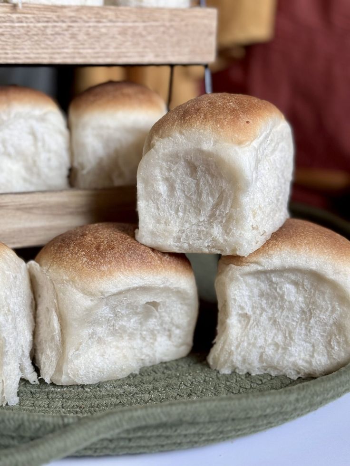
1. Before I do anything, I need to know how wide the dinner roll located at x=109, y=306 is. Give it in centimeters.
Probably around 6.9 centimeters.
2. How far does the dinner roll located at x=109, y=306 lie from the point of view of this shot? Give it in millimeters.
About 360 millimeters.
